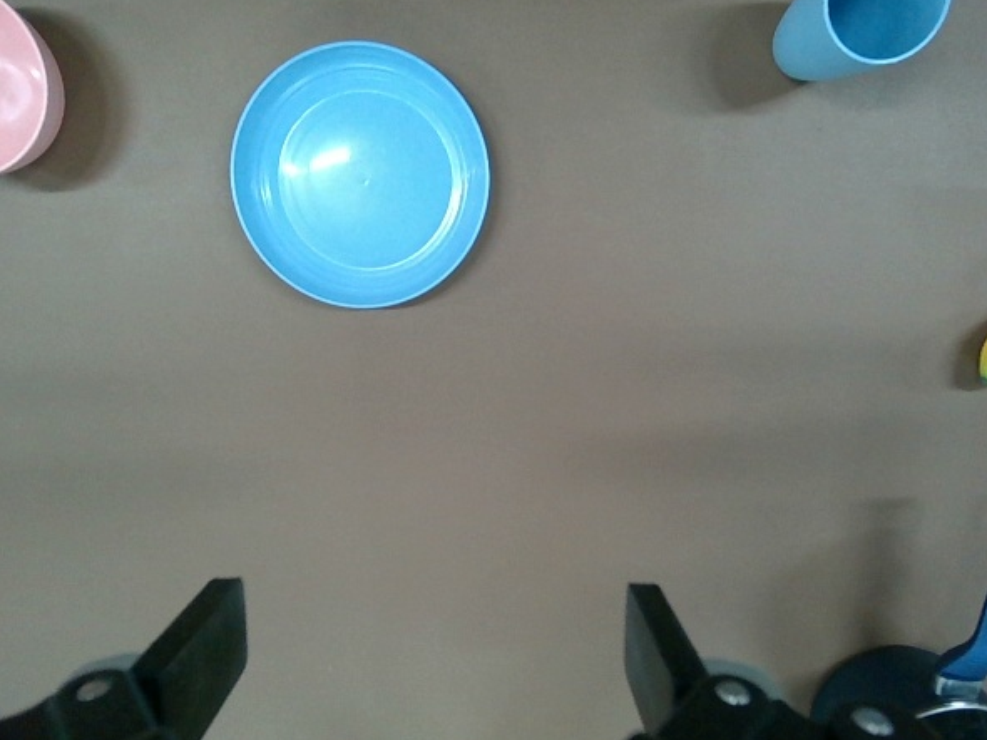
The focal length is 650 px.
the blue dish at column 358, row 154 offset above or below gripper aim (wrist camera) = up: 182 mm
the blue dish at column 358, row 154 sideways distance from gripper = left: 84 mm
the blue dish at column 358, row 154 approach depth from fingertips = 368 mm
